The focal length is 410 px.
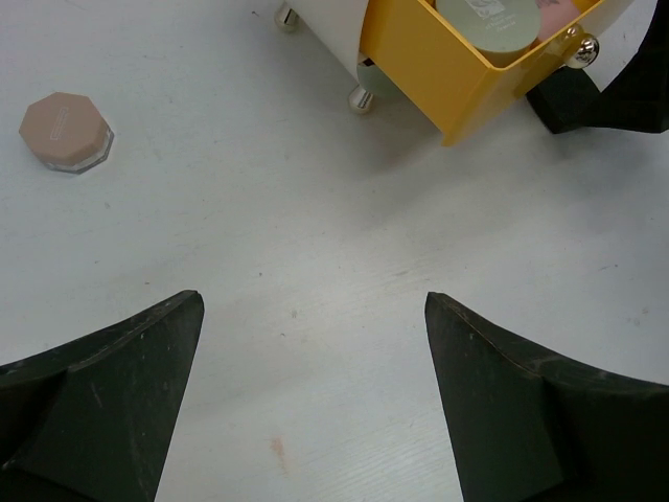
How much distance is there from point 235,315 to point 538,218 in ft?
0.998

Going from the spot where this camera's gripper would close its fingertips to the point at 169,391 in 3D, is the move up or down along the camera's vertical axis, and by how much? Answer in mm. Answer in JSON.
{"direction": "down", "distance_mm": 24}

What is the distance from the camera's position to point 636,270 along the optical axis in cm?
39.6

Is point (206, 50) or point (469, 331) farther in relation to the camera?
point (206, 50)

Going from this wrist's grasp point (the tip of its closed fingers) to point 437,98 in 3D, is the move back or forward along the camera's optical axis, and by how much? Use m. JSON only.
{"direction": "forward", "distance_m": 0.125}

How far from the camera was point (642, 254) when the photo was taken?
1.318ft

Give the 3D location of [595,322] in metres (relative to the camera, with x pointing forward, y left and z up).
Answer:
(0.375, -0.248, -0.062)

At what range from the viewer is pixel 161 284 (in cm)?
34.5

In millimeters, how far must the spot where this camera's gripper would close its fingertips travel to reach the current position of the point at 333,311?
207

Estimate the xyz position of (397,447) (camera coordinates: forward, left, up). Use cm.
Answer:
(32.6, -5.7, -15.3)

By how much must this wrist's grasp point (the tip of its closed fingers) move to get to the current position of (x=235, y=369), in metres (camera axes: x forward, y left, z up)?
(0.182, 0.068, -0.076)

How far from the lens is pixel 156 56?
1.352 ft

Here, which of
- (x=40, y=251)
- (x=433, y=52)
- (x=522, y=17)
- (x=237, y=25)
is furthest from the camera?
(x=237, y=25)

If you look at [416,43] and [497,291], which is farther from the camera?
[497,291]

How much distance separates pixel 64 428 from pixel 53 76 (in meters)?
0.437

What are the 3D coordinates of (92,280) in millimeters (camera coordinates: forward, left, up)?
(340, 196, -21)

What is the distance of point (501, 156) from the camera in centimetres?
41.9

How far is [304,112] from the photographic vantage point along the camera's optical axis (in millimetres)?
411

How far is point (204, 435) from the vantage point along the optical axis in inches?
12.38

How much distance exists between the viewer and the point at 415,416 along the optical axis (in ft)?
1.097

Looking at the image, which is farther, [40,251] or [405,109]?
[405,109]

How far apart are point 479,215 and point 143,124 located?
333mm

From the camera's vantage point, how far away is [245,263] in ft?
1.176

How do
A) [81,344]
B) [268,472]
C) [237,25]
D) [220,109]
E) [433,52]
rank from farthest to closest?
[237,25] > [220,109] > [268,472] > [433,52] > [81,344]

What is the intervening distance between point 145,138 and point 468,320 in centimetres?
36.6

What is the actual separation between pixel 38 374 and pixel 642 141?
22.14 inches

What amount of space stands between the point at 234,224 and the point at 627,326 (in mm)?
374
